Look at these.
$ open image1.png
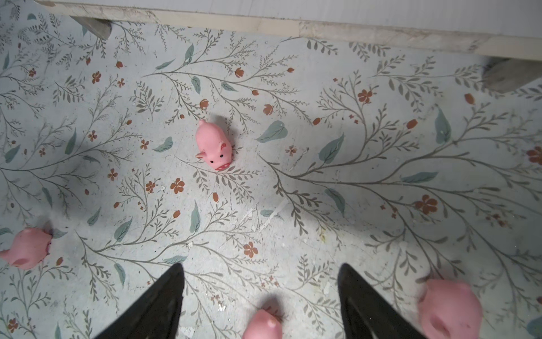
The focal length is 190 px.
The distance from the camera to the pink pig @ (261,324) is 158 mm.
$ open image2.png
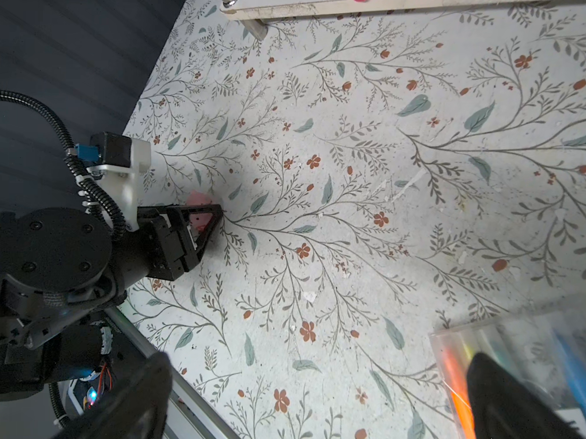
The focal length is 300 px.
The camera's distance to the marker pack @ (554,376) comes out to 177 mm.
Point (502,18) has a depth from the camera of 255 mm.
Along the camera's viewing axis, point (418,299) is 246 mm out.
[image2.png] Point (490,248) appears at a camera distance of 224 mm.
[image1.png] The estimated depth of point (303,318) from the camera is 172 mm.
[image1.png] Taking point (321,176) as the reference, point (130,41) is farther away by 75 mm.
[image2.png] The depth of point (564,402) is 173 mm.
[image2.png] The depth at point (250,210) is 375 mm.
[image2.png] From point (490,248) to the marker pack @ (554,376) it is 84 mm.
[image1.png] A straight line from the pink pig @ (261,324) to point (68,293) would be 241 mm long.
